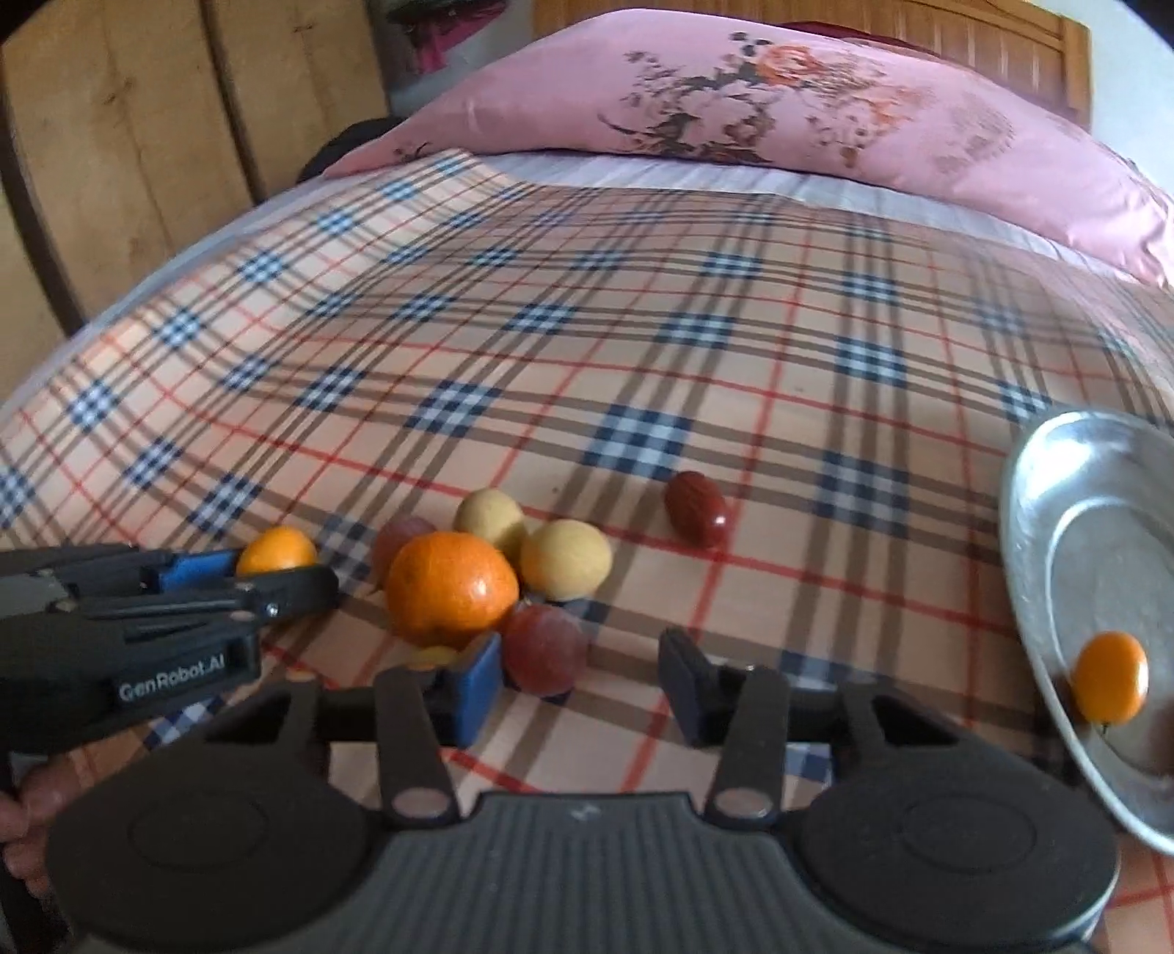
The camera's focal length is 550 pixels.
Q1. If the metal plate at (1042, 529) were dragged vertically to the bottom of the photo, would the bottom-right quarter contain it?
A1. yes

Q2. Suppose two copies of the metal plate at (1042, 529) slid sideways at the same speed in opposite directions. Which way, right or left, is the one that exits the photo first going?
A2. right

